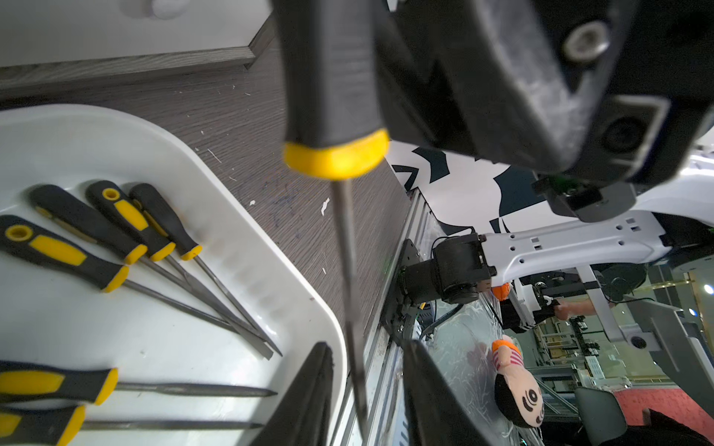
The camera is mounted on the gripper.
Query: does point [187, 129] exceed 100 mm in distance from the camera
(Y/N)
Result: Y
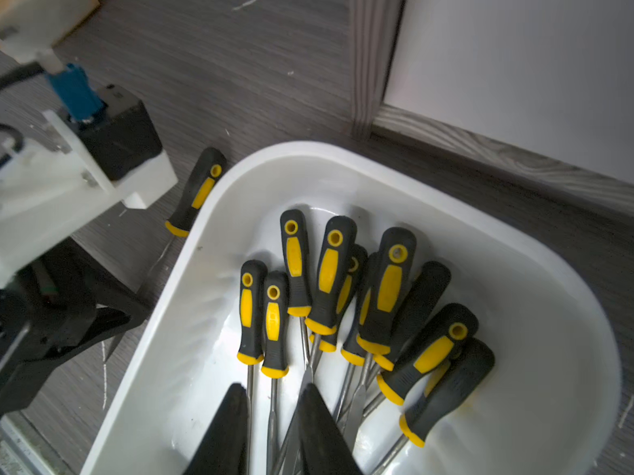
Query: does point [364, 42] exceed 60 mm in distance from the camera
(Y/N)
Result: Y
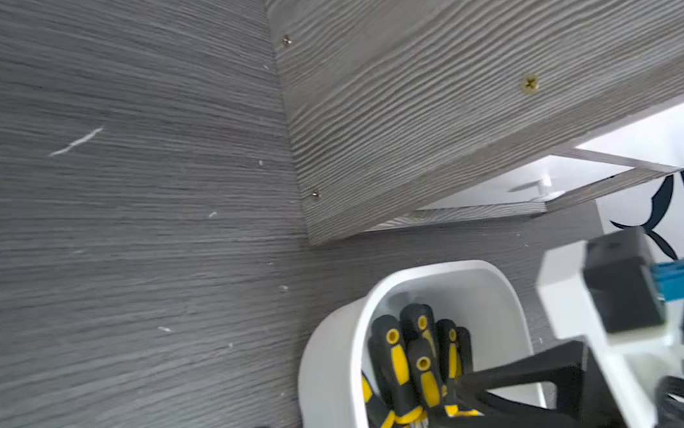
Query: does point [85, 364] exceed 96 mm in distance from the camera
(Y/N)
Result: Y
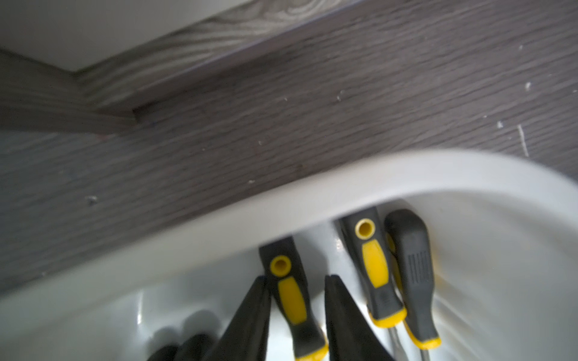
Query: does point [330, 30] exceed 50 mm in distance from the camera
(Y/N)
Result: Y
